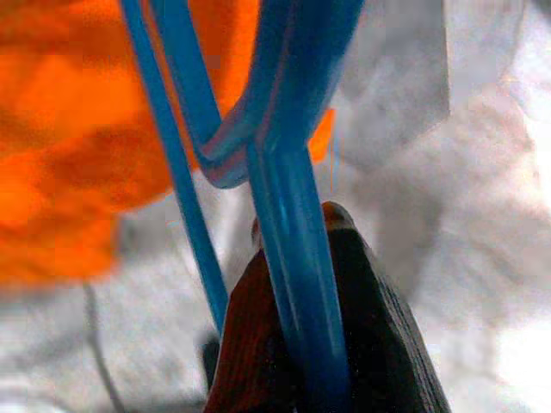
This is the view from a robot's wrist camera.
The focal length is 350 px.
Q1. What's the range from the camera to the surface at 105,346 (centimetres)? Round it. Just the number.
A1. 81

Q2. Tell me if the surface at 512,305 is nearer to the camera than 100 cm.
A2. yes

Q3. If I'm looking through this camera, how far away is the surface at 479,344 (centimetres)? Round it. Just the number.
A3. 61

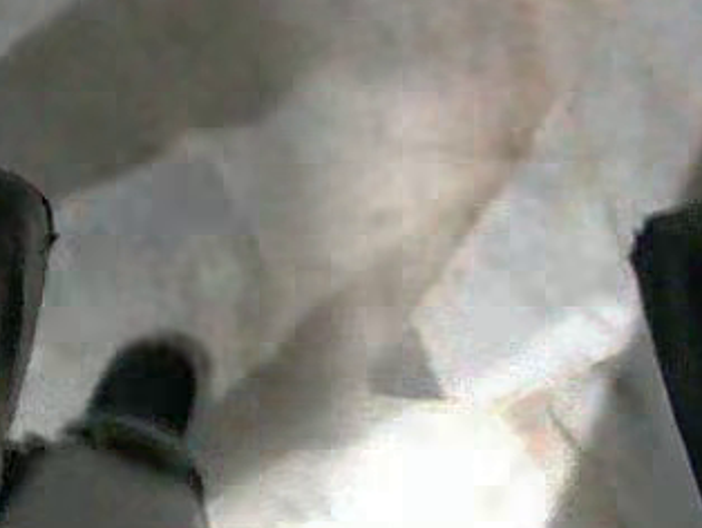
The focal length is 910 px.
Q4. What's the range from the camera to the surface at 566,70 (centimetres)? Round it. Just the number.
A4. 65

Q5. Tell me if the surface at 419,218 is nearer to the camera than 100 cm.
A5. yes

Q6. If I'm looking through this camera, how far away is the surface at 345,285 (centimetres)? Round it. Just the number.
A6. 64

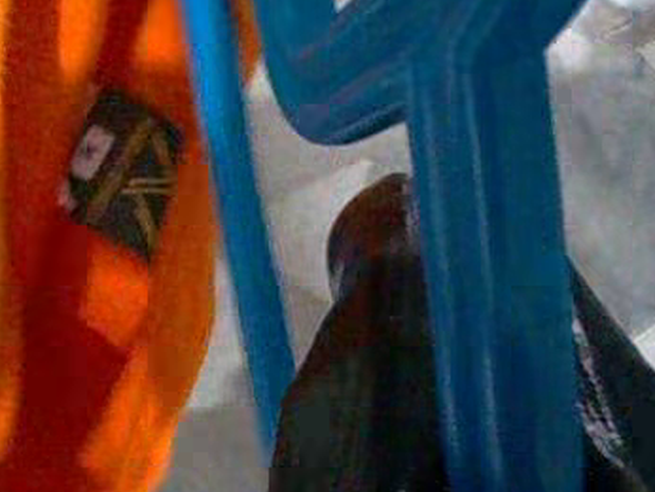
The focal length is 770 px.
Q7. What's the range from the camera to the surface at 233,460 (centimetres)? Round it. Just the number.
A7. 70

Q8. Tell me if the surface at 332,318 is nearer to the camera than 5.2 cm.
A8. no

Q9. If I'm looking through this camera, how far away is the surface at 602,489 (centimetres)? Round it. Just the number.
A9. 6

